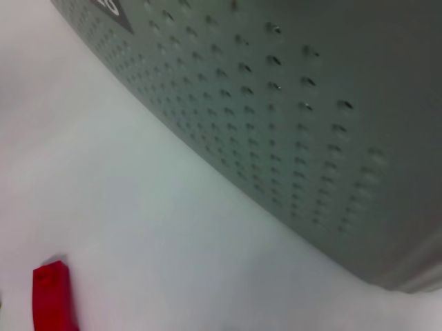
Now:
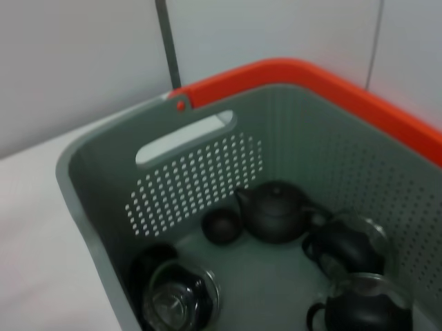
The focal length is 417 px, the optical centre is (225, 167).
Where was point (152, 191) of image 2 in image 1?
out of view
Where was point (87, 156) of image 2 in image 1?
out of view
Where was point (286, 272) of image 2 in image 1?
out of view
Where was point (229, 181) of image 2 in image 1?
out of view
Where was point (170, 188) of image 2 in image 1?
out of view
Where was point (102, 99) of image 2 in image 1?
out of view
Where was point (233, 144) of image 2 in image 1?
out of view
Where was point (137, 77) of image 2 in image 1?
out of view
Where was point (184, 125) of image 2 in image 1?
out of view
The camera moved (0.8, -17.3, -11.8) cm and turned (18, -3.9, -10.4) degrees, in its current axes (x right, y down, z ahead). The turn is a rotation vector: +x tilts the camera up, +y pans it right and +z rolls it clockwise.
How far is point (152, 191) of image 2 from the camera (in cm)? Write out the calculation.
Match in image 1: out of view, so can't triangulate
Estimated depth ~ 43.2 cm
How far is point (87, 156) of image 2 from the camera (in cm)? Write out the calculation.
Match in image 1: out of view, so can't triangulate
Estimated depth ~ 35.3 cm
